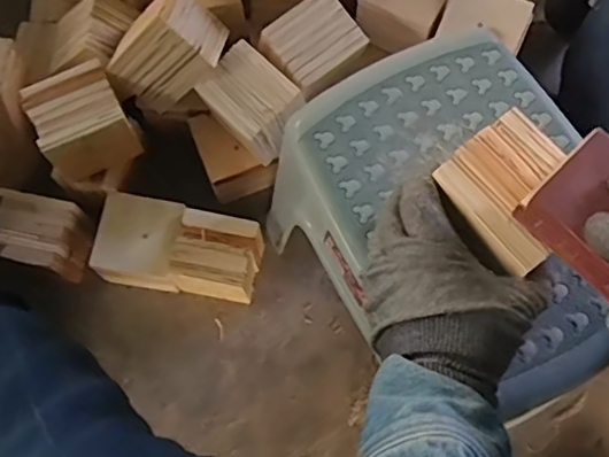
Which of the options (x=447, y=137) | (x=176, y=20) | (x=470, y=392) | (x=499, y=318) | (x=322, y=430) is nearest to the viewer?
(x=470, y=392)

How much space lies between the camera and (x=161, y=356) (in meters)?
0.81

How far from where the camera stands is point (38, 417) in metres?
0.44

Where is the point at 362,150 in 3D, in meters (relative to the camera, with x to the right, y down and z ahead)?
(0.049, -0.065, 0.539)

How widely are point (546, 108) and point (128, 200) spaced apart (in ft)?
1.58

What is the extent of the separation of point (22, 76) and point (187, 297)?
32.9cm

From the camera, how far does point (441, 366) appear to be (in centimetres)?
38.6

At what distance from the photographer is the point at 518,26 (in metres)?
0.75

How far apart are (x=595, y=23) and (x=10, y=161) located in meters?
0.75

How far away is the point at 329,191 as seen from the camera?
529 mm

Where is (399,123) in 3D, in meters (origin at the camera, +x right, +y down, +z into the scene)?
(0.081, -0.089, 0.546)

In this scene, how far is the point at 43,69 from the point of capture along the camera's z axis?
0.76 meters

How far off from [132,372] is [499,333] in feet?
1.78

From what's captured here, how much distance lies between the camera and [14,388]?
50.6 centimetres

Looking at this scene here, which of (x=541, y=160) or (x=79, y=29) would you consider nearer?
(x=541, y=160)

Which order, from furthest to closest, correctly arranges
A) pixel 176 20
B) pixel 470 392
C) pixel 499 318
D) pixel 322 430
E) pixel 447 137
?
pixel 322 430
pixel 176 20
pixel 447 137
pixel 499 318
pixel 470 392

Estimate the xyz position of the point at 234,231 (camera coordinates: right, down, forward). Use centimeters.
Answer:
(-8.1, 0.3, 75.1)

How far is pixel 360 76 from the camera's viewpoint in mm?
575

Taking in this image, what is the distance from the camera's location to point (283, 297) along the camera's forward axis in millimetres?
823

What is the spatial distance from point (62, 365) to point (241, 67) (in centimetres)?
36.0

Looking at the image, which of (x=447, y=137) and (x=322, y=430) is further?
(x=322, y=430)

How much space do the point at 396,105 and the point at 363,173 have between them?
0.07m

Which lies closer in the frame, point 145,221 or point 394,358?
point 394,358
